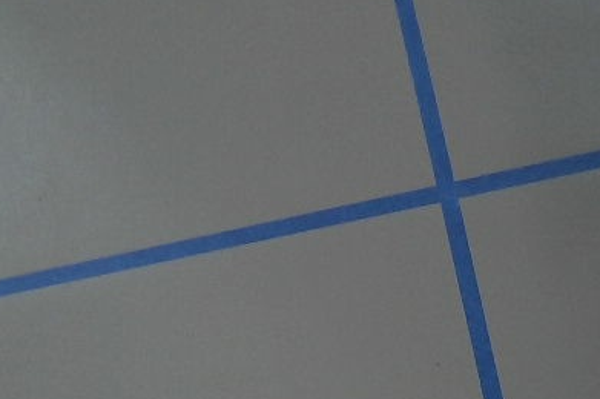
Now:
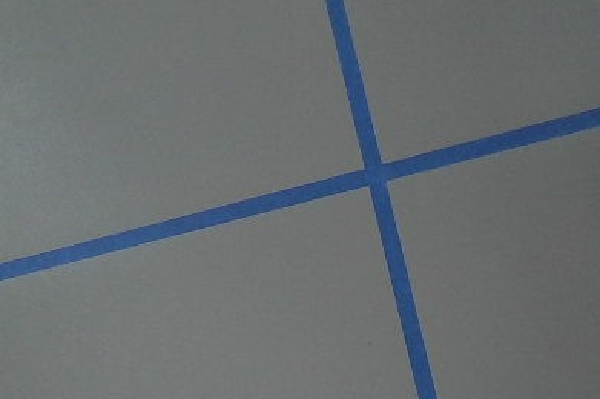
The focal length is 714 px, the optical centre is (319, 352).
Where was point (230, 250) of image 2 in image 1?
[293, 265]
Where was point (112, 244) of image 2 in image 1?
[168, 255]
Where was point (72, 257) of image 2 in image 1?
[125, 266]
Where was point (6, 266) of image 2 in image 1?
[53, 274]
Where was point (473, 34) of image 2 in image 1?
[549, 55]
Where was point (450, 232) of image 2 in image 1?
[524, 252]
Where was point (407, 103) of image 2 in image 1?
[481, 121]
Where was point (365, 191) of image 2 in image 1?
[437, 207]
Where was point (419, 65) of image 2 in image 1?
[494, 84]
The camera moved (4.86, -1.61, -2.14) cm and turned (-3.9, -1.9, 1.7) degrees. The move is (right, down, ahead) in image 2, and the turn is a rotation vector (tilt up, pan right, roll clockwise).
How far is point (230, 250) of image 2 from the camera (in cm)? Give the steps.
Same point in image 1: (293, 265)
Lens distortion: small
Corrected for the turn = (293, 265) rotated by (3.9, 1.9, -1.7) degrees = (313, 216)
Parallax in x = 313 − 230 = 83 px
Pixels from centre = 313 − 319 = -6 px
Depth = (focal length × move right − pixels from centre × move ahead) / parallax = (714 × 4.86 − (-6) × (-2.14)) / 83 = (3470.04 − 12.84) / 83 = 3457.2 / 83 = 41.7 cm
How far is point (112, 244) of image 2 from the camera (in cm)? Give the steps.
Same point in image 1: (168, 255)
Lens distortion: small
Corrected for the turn = (168, 255) rotated by (3.9, 1.9, -1.7) degrees = (187, 210)
Parallax in x = 187 − 112 = 75 px
Pixels from centre = 187 − 319 = -132 px
Depth = (focal length × move right − pixels from centre × move ahead) / parallax = (714 × 4.86 − (-132) × (-2.14)) / 75 = (3470.04 − 282.48) / 75 = 3187.56 / 75 = 42.5 cm
